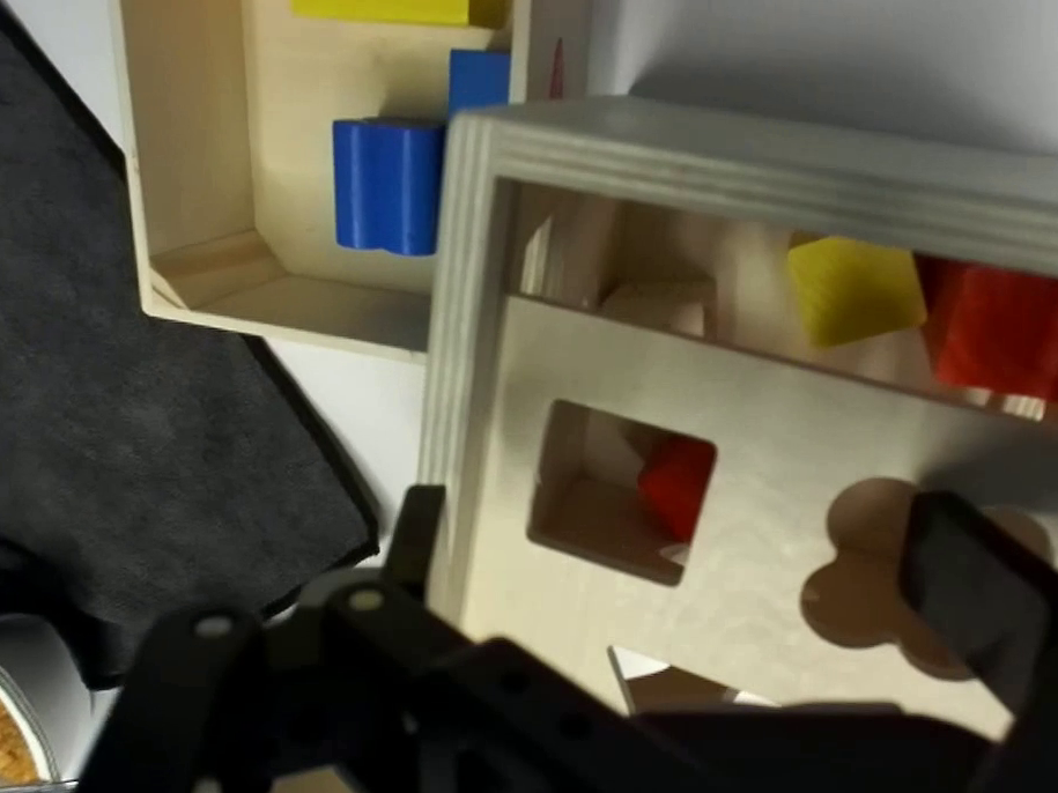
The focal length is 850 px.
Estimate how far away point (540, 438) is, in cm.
17.8
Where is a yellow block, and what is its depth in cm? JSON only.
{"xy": [856, 281], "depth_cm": 22.7}
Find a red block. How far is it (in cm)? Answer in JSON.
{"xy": [1015, 321], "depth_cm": 20.3}
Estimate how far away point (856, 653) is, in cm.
16.9
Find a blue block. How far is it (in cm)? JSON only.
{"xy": [389, 148], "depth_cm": 27.0}
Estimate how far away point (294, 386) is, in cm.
35.9
